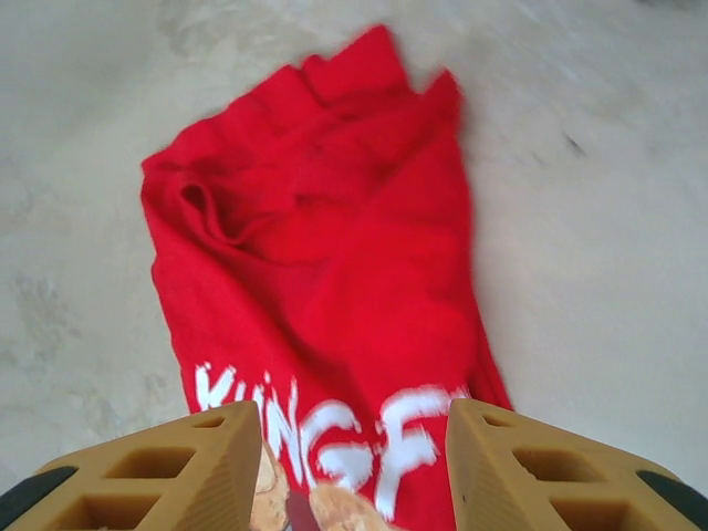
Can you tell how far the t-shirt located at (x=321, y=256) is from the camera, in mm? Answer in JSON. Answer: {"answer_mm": 270}
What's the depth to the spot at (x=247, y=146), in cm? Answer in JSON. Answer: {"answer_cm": 30.7}
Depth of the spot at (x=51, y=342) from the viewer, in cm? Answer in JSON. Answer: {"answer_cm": 46.8}
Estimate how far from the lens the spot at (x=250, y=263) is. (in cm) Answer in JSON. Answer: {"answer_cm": 29.1}
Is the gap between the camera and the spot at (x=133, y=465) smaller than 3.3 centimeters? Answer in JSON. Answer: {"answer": false}
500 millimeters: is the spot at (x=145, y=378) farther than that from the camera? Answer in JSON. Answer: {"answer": false}
